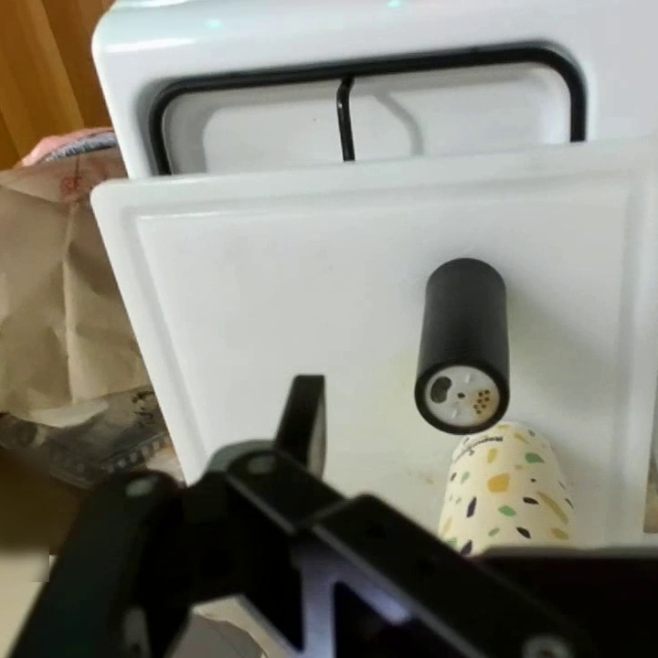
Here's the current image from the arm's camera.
Depth reading at the black cylindrical shaker seen at x=464, y=320?
(a) 5.6in
(b) 2.8in
(c) 21.8in
(d) 11.0in
=> (d) 11.0in
From this photo, how wide is the black cylindrical shaker seen at x=464, y=320?
(a) 1.0in
(b) 1.4in
=> (b) 1.4in
From the camera, how far is the cup seen at x=504, y=493?
(a) 12.5in
(b) 7.5in
=> (a) 12.5in
